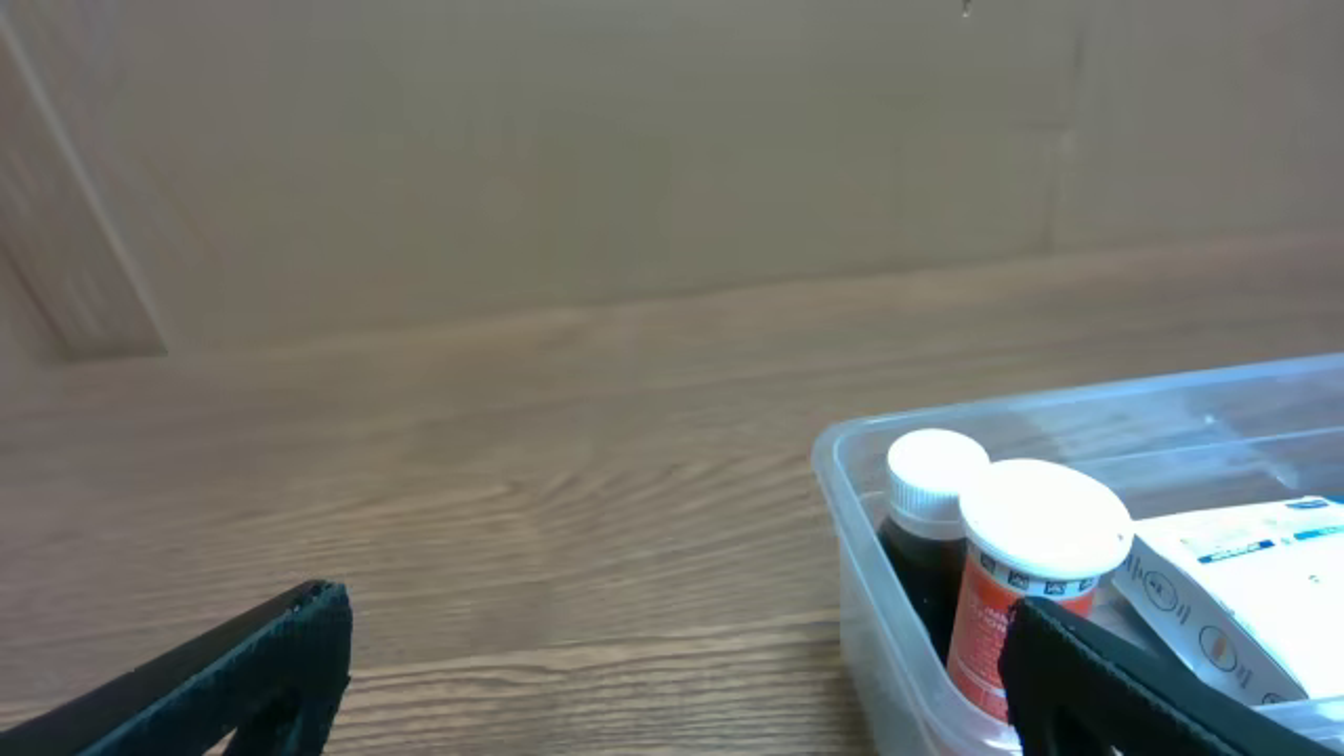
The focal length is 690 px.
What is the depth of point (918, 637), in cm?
17.1
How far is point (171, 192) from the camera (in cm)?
55.9
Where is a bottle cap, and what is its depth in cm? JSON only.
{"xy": [935, 458], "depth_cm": 20.4}
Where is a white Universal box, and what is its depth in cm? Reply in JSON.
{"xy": [1229, 576], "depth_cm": 24.2}
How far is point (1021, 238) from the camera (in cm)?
62.7
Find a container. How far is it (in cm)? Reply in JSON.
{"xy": [1206, 439], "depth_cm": 27.1}
